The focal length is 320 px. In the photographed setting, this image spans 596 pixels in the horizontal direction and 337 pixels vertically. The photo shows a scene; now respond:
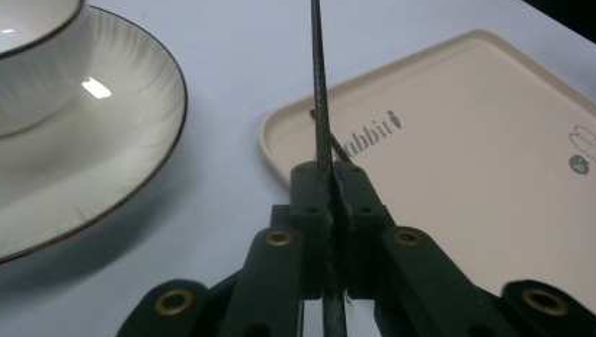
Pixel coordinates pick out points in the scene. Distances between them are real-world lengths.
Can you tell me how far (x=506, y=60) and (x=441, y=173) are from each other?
250 mm

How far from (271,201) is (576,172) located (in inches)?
11.54

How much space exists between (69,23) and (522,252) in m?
0.297

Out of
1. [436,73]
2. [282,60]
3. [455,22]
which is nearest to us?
[282,60]

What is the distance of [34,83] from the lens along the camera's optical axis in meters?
0.131

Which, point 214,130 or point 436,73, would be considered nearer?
point 214,130

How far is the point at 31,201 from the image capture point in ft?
0.499

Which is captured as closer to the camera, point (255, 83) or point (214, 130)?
point (214, 130)

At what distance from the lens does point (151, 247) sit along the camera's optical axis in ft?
0.524

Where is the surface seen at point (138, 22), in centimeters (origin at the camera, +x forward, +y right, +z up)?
(25.3, -12.9, 11.9)

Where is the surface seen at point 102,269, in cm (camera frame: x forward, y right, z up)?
(14.8, -9.3, -4.8)

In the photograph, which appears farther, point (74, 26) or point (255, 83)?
point (255, 83)

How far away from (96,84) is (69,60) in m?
0.063

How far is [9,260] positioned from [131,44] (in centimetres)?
14.9

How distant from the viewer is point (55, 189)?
15.8 centimetres

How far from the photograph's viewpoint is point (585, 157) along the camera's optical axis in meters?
0.311

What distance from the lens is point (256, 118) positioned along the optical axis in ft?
0.753

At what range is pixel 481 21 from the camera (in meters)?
0.444

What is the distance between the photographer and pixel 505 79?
1.182 ft

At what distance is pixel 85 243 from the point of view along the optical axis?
0.153 m

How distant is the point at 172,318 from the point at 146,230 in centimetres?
12.9

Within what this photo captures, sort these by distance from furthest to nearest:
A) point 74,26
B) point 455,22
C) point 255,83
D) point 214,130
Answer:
point 455,22 > point 255,83 > point 214,130 > point 74,26

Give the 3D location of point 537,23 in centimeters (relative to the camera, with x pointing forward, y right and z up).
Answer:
(49.5, 37.5, 22.7)
